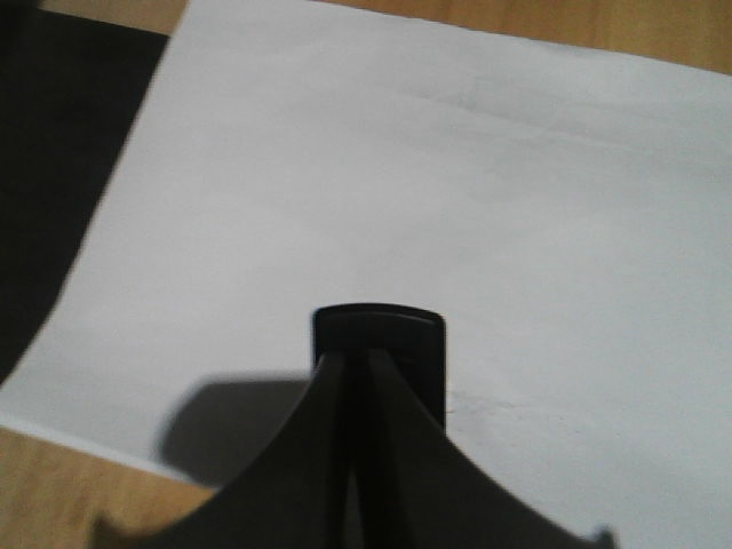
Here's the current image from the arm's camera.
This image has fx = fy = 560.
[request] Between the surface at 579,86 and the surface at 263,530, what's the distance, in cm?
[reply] Approx. 24.5 centimetres.
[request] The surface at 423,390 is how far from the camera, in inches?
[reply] Approx. 5.3 inches.
